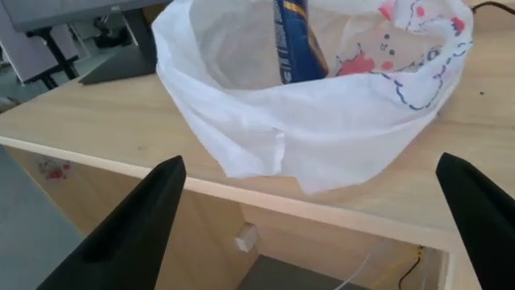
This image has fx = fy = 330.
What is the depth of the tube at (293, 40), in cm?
34.6
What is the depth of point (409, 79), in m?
0.263
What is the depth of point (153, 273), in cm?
9.3
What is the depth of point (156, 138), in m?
0.408
